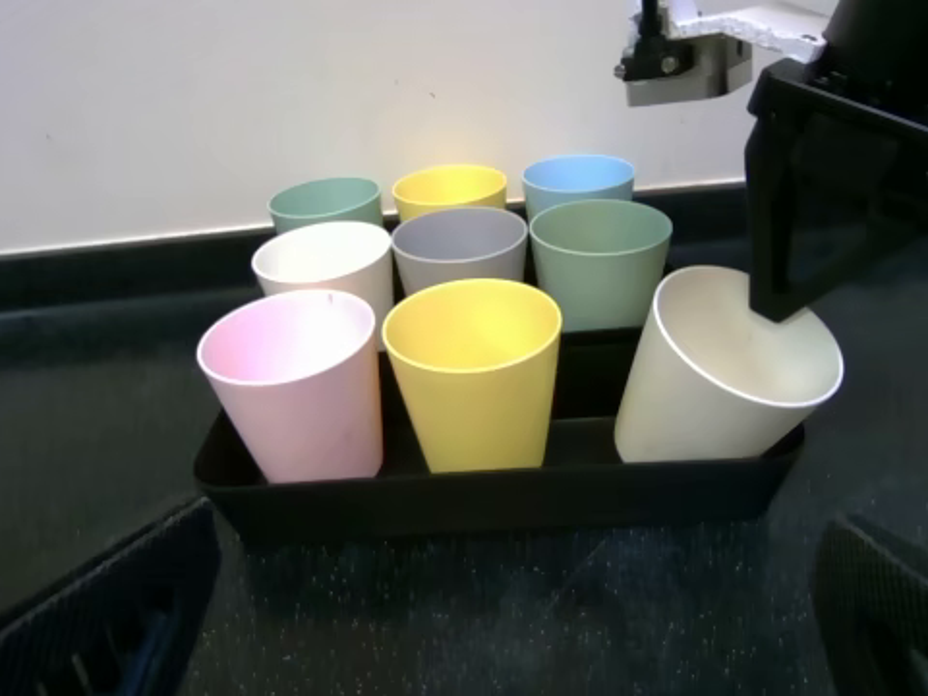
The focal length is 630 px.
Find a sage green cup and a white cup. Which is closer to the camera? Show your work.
Sage green cup: at (582, 273), depth ≈ 32.6 cm
White cup: at (776, 377), depth ≈ 26.5 cm
Depths: 26.5 < 32.6
Closer to the camera: white cup
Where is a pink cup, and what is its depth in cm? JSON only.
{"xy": [287, 350], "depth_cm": 31.2}
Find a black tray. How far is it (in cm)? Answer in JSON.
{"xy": [586, 490], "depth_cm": 26.4}
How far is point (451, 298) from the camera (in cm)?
30.8
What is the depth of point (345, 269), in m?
0.36
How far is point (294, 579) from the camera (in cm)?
26.9
